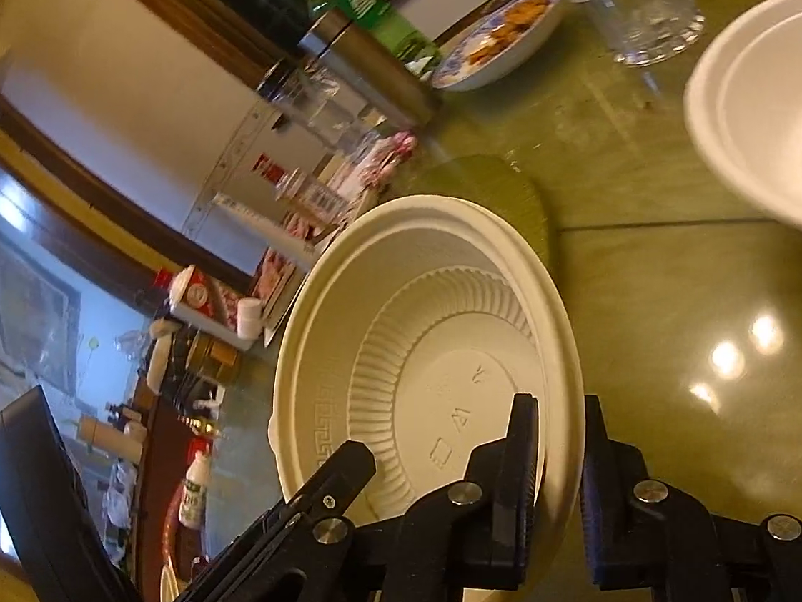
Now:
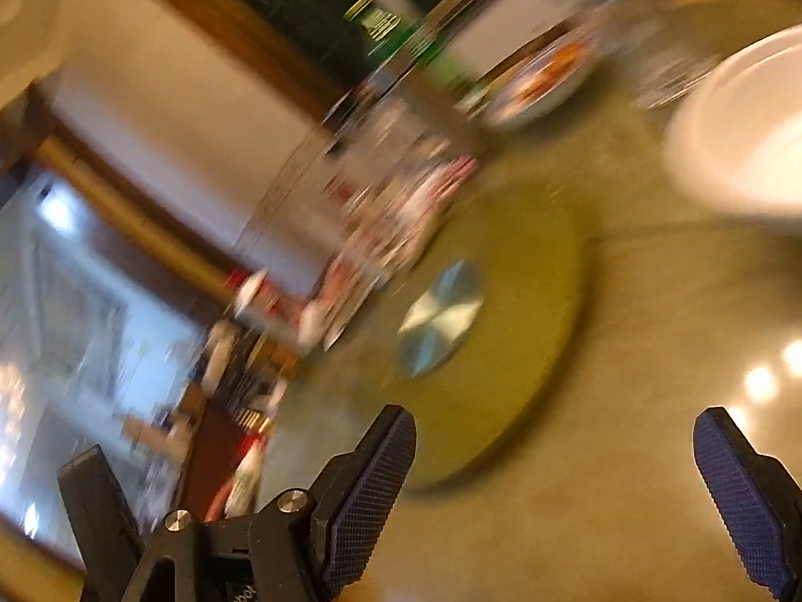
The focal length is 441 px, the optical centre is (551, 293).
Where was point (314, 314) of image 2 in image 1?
[252, 306]
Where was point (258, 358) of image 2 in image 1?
[194, 358]
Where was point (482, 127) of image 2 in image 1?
[426, 95]
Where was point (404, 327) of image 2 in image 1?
hidden
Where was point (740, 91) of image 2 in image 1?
[759, 54]
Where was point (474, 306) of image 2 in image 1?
hidden
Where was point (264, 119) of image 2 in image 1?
[209, 93]
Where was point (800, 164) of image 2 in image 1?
out of view
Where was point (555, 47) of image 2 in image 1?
[513, 5]
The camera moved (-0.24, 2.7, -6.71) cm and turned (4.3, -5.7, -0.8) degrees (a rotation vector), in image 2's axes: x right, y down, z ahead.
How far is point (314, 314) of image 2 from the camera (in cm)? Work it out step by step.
Match in image 1: (252, 306)
Lens distortion: too large to triangulate
Depth: about 60.4 cm
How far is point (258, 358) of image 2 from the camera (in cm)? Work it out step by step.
Match in image 1: (194, 358)
Lens distortion: too large to triangulate
Depth: about 59.4 cm
